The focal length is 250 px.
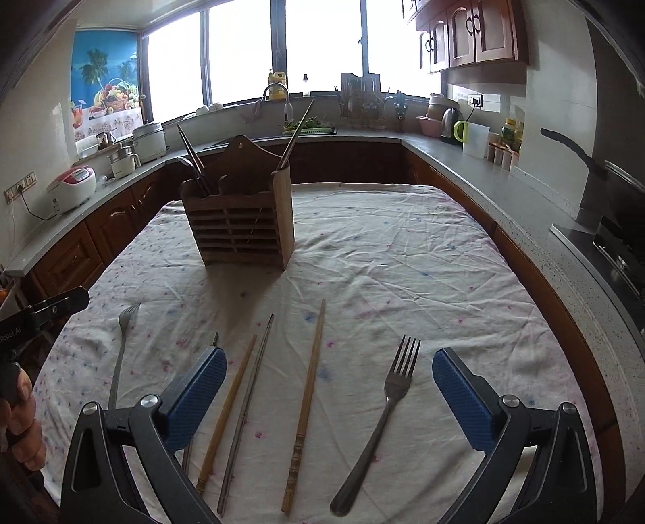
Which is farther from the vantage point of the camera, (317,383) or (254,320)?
(254,320)

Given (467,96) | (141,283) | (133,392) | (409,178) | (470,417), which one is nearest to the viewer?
(470,417)

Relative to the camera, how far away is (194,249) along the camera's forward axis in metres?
0.406

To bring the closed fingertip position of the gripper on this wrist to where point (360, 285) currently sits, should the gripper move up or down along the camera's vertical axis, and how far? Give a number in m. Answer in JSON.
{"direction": "up", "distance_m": 0.024}

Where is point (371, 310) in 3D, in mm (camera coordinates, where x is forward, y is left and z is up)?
(285, -50, -40)

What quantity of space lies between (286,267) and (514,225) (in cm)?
41.1

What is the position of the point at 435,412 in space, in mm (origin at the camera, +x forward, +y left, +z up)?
(182, -96, -121)

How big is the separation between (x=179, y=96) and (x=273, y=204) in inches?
90.97

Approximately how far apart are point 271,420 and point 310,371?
0.201ft

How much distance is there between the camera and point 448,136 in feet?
3.733

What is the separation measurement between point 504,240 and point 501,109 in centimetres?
114.5

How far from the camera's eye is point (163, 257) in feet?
1.275

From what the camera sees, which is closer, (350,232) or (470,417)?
(470,417)

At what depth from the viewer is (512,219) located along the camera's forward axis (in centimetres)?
36.8

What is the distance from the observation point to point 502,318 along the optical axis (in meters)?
0.256

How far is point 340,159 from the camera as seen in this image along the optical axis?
1.228 metres

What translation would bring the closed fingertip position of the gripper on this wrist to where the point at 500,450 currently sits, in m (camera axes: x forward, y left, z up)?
(-0.088, -0.045, -0.010)

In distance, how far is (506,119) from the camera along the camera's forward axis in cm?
78.9

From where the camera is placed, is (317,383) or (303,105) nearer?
(317,383)

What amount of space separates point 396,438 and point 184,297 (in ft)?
1.020

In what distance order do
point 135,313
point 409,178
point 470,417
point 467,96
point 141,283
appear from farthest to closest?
point 467,96 > point 409,178 > point 141,283 > point 135,313 > point 470,417

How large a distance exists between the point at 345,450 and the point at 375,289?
7.84 inches

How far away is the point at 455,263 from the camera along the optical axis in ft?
1.149

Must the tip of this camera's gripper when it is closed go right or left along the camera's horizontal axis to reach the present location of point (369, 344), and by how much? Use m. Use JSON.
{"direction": "right", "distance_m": 0.042}

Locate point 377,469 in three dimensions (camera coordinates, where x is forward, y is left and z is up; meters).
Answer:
(0.148, -0.039, -0.151)

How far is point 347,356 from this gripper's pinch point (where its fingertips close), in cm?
11.8

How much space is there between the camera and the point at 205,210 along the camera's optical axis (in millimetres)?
305
